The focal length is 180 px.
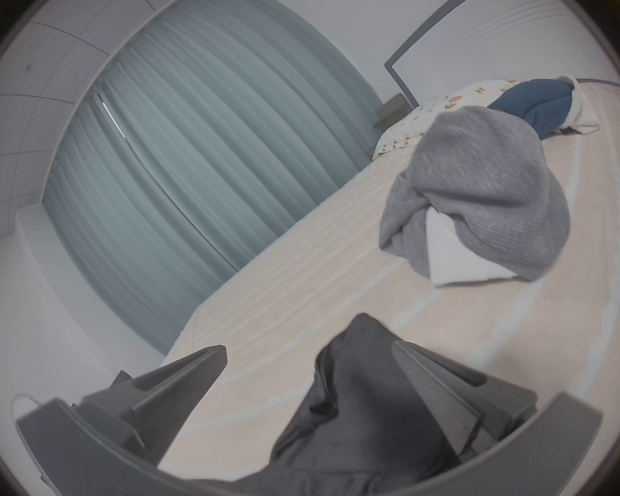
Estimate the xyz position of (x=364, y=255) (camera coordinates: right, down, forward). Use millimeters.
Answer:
(89, 12, 295)

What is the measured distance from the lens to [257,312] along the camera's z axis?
15.28 inches

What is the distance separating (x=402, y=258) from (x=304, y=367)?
0.182m

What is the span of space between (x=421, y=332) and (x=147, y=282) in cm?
195.8

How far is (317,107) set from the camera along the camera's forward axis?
1.102 metres

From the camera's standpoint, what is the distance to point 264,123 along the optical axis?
1.077 metres

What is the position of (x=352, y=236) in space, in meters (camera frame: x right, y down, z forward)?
(0.090, -0.024, 0.382)

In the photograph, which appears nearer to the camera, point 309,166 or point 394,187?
point 394,187

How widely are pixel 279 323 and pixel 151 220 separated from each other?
1.513 meters

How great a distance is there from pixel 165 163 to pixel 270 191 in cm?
83.4

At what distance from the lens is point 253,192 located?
120.4 centimetres

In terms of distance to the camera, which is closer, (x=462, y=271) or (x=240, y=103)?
(x=462, y=271)

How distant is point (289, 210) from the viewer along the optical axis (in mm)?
1269

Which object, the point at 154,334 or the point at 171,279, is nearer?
the point at 171,279

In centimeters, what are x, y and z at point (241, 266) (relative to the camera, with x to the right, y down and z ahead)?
(-52.6, 14.3, 134.8)

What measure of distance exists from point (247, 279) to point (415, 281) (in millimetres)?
662

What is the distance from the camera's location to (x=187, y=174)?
3.613ft

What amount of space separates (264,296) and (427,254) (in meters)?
0.379

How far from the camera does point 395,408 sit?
3.55 inches

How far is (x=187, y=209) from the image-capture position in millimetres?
1171

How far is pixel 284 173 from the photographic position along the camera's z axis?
3.914 ft

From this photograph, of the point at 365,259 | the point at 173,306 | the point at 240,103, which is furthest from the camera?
the point at 173,306

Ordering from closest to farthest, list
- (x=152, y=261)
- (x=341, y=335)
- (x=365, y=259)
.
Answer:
(x=341, y=335) < (x=365, y=259) < (x=152, y=261)
